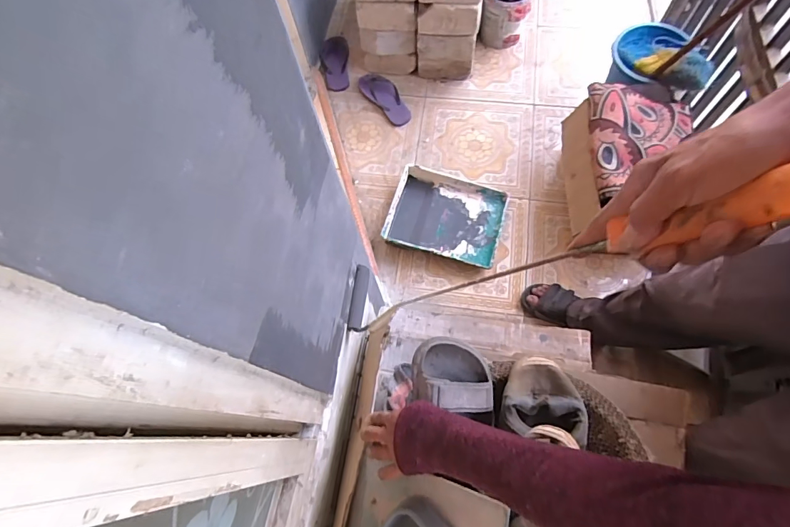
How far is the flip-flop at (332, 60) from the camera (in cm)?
165.2
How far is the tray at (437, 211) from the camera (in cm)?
137.3
